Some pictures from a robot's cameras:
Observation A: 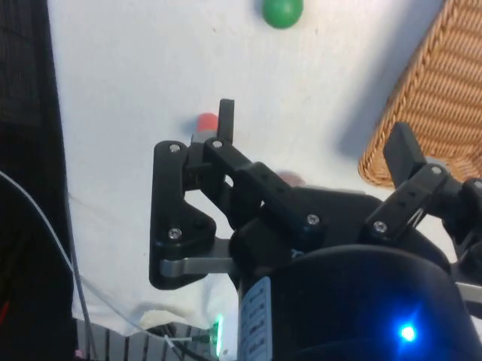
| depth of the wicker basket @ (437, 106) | 0.551 metres |
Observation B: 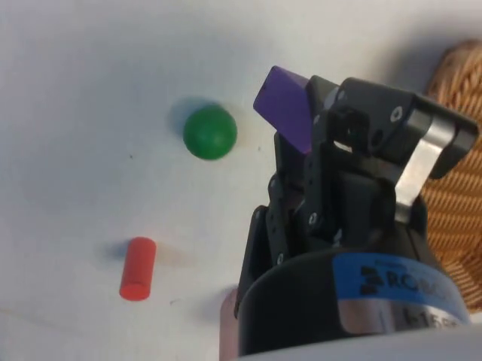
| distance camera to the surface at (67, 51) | 0.339 metres |
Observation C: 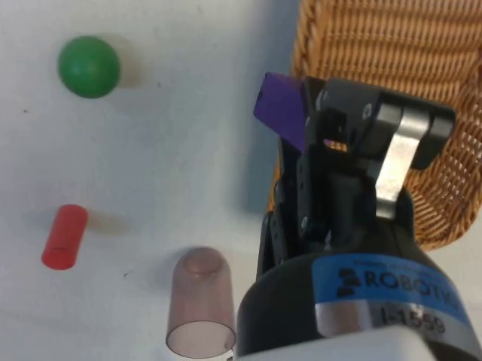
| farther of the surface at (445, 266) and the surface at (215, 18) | The surface at (445, 266) |
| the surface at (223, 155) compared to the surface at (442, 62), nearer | The surface at (442, 62) |
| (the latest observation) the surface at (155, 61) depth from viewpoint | 0.361 metres |
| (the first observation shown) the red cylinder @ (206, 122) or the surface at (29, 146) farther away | The surface at (29, 146) |
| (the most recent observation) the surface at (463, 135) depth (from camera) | 0.396 metres |
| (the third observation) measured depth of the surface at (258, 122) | 0.404 metres |
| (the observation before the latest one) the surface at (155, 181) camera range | 0.427 metres |
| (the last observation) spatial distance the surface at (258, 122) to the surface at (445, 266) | 0.316 metres |
